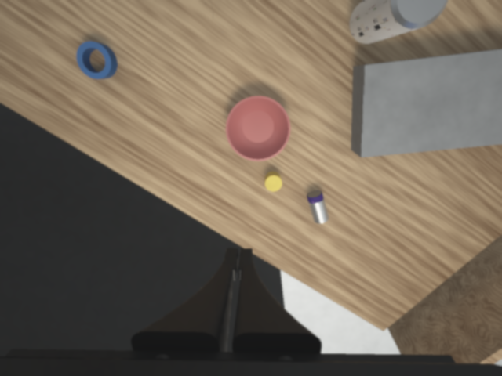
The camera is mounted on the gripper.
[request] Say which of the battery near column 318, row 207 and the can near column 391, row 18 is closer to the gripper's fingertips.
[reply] can
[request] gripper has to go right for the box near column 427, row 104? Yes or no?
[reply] Yes
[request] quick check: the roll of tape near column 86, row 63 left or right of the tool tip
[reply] left
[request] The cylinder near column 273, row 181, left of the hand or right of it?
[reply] right
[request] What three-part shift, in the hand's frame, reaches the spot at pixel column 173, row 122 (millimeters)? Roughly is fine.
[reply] left by 123 / up by 8 / forward by 319
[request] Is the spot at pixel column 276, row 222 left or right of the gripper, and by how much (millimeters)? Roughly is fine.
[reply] right by 43
